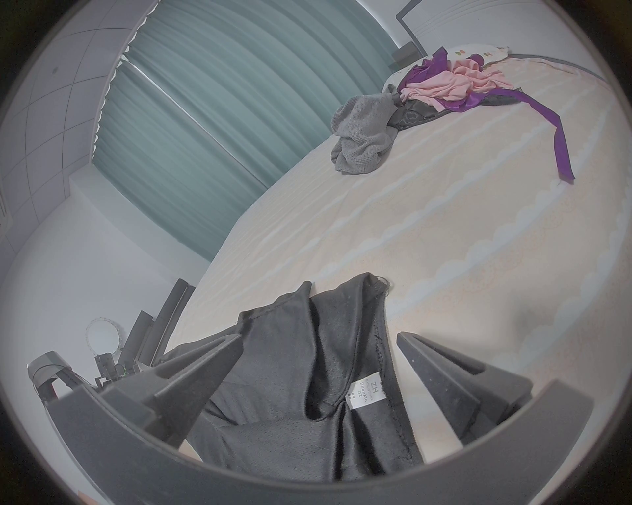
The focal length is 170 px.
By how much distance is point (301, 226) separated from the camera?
13.53 inches

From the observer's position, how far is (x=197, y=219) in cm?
187.2

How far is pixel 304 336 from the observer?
156 mm

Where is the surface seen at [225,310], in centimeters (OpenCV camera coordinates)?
(-20.9, 13.5, 35.8)

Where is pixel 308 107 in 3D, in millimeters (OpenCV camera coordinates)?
(-57, -1172, 1111)

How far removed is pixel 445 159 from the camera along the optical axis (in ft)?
0.575

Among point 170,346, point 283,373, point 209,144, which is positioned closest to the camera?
point 283,373

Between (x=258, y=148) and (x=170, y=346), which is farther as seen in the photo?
(x=258, y=148)

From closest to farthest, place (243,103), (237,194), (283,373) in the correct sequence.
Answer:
(283,373), (243,103), (237,194)

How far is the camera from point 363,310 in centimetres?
13.5

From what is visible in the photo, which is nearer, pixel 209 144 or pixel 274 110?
pixel 274 110

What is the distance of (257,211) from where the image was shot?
38.27 inches

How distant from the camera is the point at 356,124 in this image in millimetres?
274

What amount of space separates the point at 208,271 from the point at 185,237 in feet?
5.470

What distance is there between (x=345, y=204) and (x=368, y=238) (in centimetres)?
10.7

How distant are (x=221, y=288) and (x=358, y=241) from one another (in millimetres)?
481

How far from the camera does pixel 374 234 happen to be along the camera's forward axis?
19.1 centimetres

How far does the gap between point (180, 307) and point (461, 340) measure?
255.7 cm

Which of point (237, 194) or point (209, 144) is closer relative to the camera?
point (209, 144)

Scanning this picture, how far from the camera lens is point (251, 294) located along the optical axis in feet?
1.024

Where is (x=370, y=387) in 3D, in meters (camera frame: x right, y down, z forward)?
(0.039, 0.094, 0.098)

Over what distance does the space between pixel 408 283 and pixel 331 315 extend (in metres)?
0.074

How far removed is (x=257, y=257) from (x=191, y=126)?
5.644 ft
